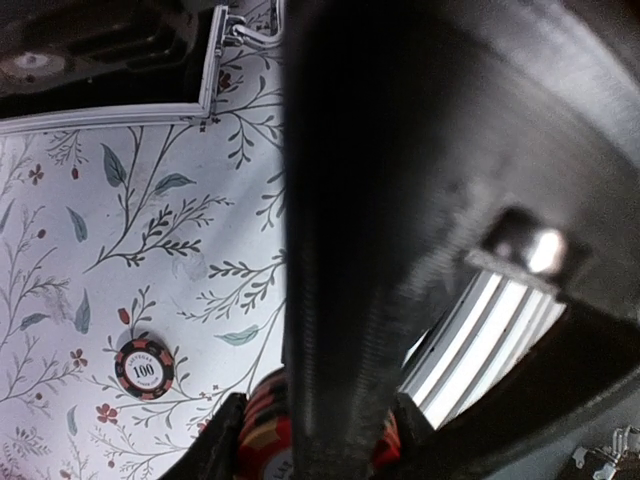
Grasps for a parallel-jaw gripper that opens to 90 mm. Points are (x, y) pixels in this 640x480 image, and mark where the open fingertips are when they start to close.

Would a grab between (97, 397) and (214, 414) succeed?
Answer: No

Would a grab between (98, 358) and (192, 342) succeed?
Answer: Yes

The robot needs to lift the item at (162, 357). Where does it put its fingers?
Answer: [[114, 334], [183, 394]]

